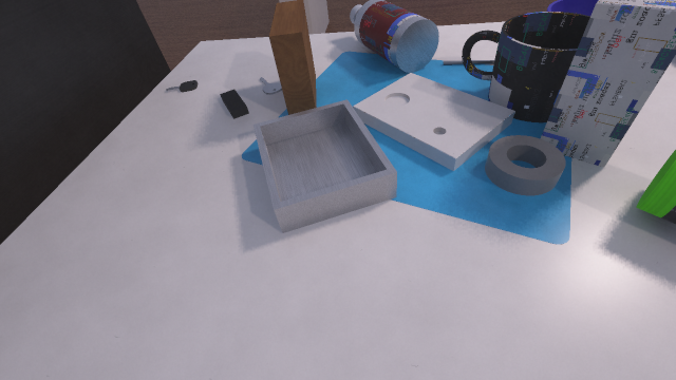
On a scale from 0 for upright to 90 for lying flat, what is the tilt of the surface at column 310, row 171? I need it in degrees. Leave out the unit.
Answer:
90
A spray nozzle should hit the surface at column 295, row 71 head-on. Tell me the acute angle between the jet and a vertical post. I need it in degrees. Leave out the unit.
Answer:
90
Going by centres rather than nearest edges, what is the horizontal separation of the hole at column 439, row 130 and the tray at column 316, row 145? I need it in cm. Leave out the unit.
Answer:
12.6
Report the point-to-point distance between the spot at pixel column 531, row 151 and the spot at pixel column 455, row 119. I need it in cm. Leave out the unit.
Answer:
7.9
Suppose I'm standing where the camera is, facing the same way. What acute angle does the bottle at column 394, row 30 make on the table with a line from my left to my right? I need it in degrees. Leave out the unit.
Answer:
64
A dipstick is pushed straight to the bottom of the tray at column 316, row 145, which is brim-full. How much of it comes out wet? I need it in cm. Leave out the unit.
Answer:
2.5
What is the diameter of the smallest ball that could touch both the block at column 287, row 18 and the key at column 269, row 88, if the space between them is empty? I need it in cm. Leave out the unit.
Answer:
1.3
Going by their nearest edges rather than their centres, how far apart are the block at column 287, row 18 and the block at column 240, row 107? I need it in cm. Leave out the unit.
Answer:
5.4
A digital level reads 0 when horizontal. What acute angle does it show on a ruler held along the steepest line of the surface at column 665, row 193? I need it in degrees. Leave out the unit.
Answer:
79
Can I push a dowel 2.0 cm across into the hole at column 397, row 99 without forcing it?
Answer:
yes
